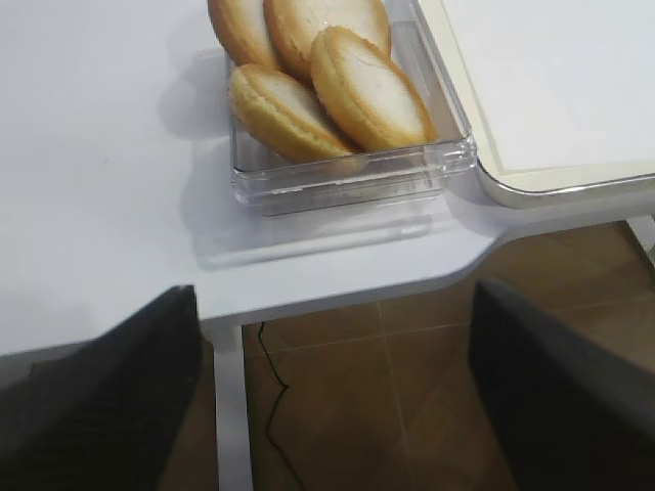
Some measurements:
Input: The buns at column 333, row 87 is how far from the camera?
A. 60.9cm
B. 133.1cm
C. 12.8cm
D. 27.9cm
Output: D
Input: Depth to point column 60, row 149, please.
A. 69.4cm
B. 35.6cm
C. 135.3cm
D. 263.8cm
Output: B
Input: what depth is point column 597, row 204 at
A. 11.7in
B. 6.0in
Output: A
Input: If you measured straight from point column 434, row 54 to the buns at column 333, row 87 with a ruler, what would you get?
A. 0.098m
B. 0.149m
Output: A
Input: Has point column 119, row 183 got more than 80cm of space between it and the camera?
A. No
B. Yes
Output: A
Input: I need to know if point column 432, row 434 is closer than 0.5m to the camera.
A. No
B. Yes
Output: A
